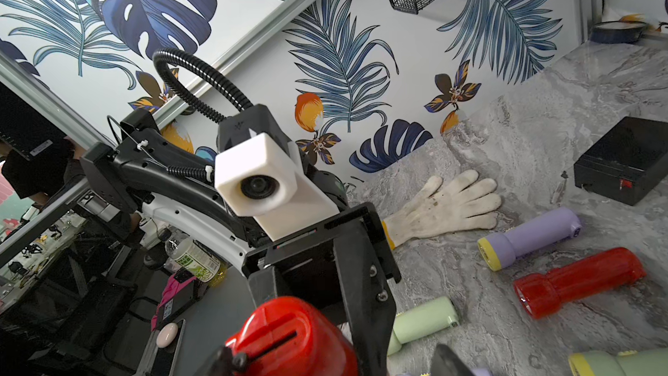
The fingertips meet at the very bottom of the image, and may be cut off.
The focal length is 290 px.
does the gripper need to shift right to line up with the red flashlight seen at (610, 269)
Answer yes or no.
yes
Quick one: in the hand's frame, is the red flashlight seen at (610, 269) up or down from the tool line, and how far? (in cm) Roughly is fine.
The up/down offset of the red flashlight seen at (610, 269) from the tool axis, in the gripper's frame, is 12 cm down.
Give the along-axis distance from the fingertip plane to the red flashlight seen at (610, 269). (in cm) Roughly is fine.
The red flashlight seen at (610, 269) is 19 cm ahead.
